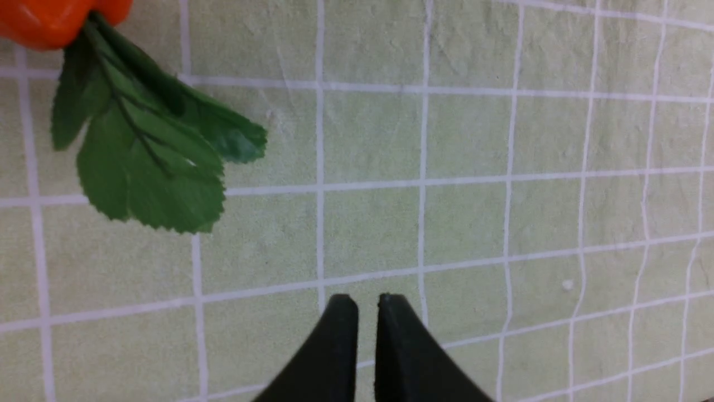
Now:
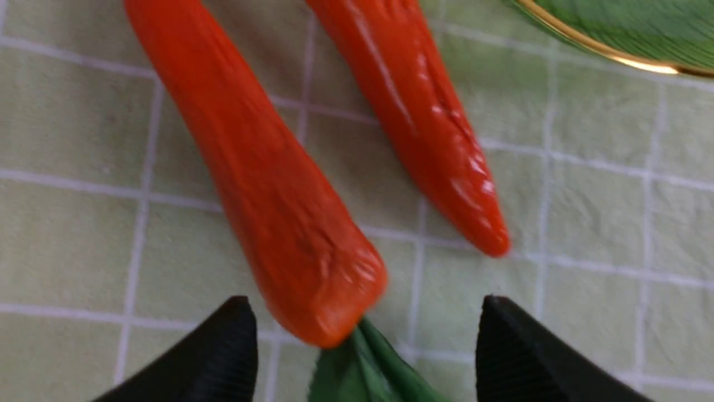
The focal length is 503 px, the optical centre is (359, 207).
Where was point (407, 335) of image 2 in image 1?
[181, 63]
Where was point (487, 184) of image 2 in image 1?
out of view
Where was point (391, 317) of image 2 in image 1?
[157, 43]
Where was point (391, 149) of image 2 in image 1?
out of view
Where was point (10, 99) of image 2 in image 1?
out of view
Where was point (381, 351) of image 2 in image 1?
[128, 54]
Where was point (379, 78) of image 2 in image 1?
out of view
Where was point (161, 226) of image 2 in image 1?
out of view
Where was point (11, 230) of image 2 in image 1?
out of view
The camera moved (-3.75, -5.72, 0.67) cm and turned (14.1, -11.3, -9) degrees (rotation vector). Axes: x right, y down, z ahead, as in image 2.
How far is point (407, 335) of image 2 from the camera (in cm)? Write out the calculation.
In image 1: (181, 63)
Lens distortion: small
Corrected for the turn = (181, 63) rotated by (-14.1, 11.3, 9) degrees = (305, 178)
Disparity in y = 178 − 335 = -157 px
Pixels from centre = 178 − 207 = -29 px
Depth = (focal length × move down − pixels from centre × move ahead) ÷ disparity = (503 × (-5.72) − (-29) × 0.67) ÷ (-157) = (-2877.16 − (-19.43)) ÷ (-157) = -2857.73 ÷ (-157) = 18.2 cm
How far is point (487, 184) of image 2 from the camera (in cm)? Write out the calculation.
In image 1: out of view, so can't triangulate
Estimated depth ≈ 17.3 cm
